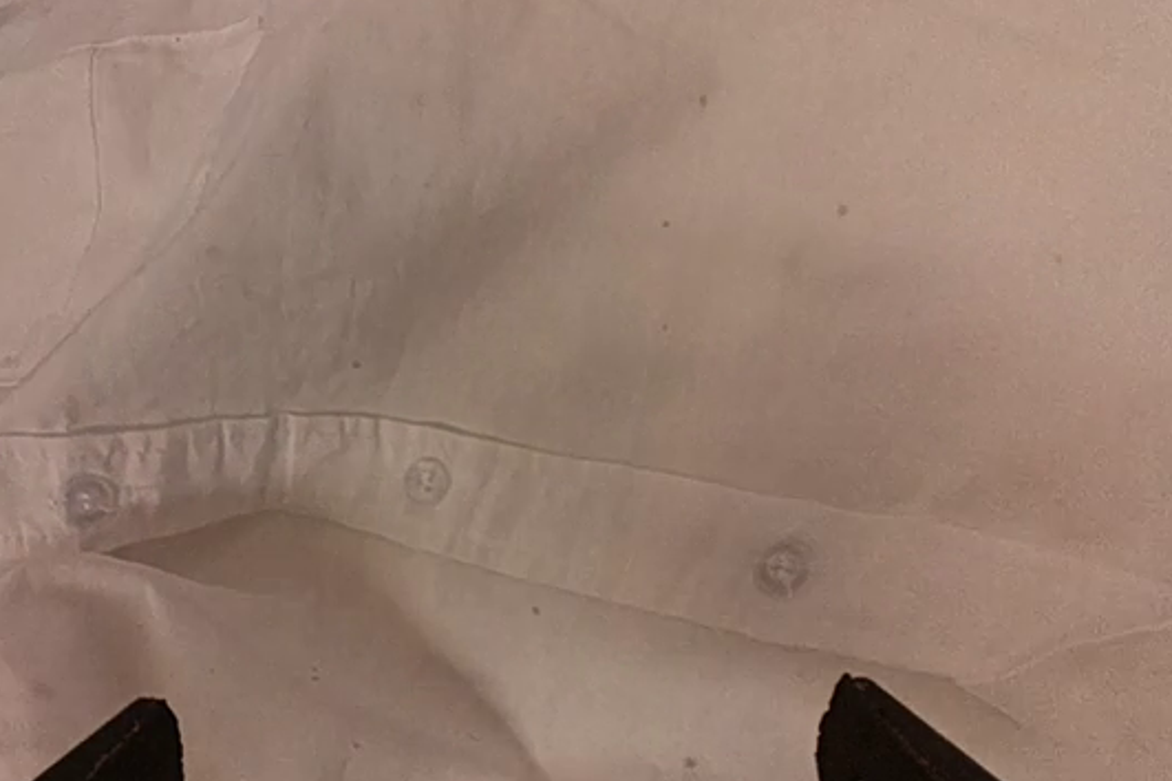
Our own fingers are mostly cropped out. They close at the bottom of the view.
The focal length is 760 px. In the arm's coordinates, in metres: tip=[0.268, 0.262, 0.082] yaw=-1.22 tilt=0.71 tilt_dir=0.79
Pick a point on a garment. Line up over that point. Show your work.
Garment: pixel (541, 303)
Where the gripper would land: (603, 650)
Error right in the image ≈ -0.013 m
Error up in the image ≈ 0.079 m
Image right, in the arm's axes = (cos(yaw), sin(yaw)) = (cos(-1.22), sin(-1.22)) = (0.344, -0.939)
Image up, in the arm's axes = (-sin(yaw), cos(yaw)) = (0.939, 0.344)
Move = error right · image right + error up · image up = -0.013 · (0.344, -0.939) + 0.079 · (0.939, 0.344) = (0.070, 0.039) m
Target = tip + move = (0.268, 0.262) + (0.070, 0.039) = (0.338, 0.301) m
Length of the move = √(0.070² + 0.039²) = 0.080 m
Lined up already (within 0.02 m)? 0.080 ≥ 0.02, so no
